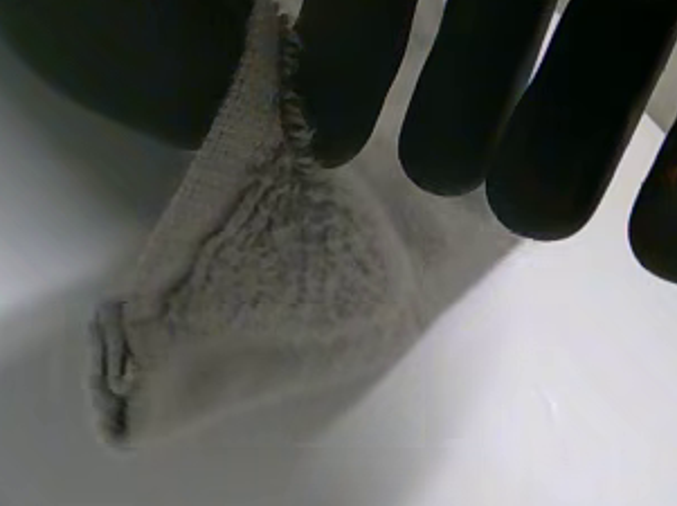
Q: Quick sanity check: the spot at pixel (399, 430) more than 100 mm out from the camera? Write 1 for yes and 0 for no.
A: 1
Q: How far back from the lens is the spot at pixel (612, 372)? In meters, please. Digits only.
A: 0.349
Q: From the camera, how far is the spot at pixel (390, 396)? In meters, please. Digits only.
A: 0.259
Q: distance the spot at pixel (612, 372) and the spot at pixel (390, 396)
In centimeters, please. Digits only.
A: 13.1
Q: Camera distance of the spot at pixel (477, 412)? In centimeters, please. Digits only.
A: 27.9
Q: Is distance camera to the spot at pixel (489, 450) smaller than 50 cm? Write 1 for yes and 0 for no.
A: 1
